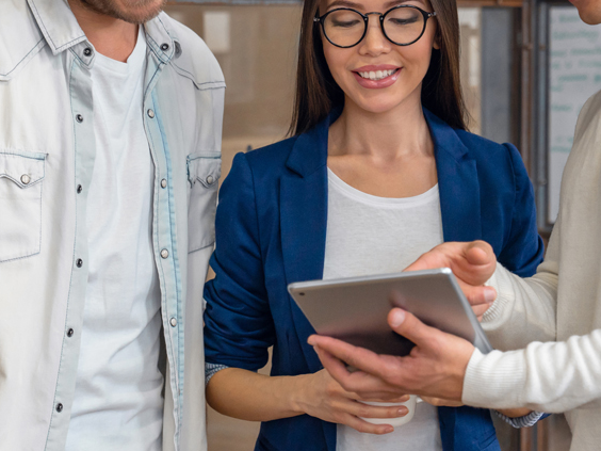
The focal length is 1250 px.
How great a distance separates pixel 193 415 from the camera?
176cm

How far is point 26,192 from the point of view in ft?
5.24

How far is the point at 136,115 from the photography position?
1.72 m

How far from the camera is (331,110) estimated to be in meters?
1.80

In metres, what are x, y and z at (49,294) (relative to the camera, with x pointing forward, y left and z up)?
(1.60, 0.32, -0.09)

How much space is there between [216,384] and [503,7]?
1.82 m

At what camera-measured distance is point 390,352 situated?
1458 millimetres

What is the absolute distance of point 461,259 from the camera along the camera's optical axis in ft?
5.04

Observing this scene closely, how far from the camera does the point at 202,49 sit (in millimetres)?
1888

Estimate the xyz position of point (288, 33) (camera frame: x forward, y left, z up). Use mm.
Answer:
(2687, 27, 414)

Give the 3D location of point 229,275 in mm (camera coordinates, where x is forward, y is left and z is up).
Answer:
(1731, 98, -69)

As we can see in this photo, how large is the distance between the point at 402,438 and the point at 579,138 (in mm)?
460

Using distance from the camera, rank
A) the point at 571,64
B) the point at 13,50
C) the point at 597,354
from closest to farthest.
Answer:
the point at 597,354 → the point at 13,50 → the point at 571,64

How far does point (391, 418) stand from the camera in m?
1.61

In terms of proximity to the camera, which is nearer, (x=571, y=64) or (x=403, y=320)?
(x=403, y=320)

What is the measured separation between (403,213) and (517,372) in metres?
0.42

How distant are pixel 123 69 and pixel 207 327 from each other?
0.38m

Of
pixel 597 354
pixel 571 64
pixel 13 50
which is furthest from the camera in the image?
pixel 571 64

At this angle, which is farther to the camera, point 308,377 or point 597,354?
point 308,377

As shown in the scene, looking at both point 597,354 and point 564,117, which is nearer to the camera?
point 597,354

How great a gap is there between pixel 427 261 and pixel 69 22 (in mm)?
573

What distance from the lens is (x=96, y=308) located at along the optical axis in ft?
5.42

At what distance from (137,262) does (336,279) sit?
417 mm
